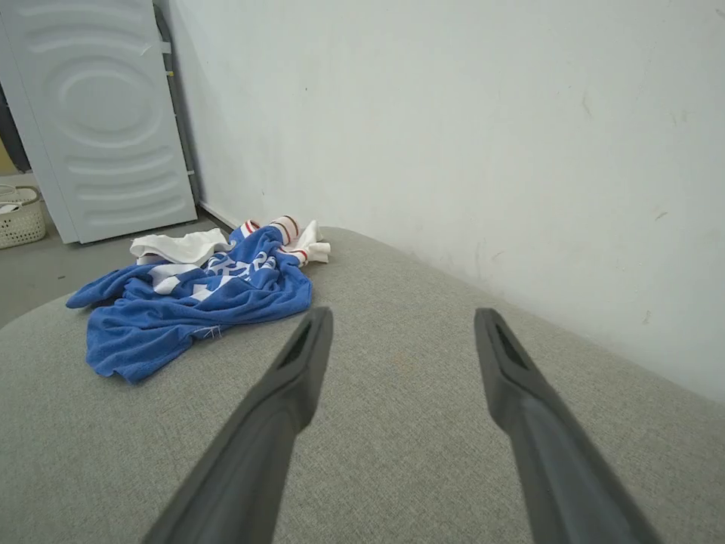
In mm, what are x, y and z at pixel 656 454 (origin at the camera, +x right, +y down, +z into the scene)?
(212, 133, 246)

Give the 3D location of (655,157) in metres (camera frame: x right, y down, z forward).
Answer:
(0.322, -0.127, 0.375)

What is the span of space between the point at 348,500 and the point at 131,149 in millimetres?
1640

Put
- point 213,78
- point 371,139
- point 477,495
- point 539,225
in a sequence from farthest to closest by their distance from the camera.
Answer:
point 213,78 → point 371,139 → point 539,225 → point 477,495

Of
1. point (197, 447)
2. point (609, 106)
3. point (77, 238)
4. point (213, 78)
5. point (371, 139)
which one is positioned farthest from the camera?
point (77, 238)

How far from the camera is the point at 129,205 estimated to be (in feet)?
5.110

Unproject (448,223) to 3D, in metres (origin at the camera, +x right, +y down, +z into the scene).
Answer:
(0.152, -0.086, 0.651)

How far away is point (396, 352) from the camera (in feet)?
1.133

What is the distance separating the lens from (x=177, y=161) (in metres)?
1.599

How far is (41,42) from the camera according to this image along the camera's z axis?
123.4 centimetres

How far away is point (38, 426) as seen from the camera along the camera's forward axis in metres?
0.313

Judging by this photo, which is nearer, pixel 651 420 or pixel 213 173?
pixel 651 420

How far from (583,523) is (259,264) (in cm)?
44.9

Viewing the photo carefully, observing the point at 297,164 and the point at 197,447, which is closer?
the point at 197,447

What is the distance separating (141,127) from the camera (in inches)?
58.31

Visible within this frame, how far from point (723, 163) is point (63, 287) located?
5.384 ft

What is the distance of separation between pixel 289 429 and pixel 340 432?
0.205 m

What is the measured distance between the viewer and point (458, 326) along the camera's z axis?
1.277 ft

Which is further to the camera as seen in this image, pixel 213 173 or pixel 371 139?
pixel 213 173

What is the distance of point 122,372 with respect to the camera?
1.064 feet

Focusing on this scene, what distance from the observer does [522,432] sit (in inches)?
2.87

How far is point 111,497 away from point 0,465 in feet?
0.358

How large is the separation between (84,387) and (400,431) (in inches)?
10.75
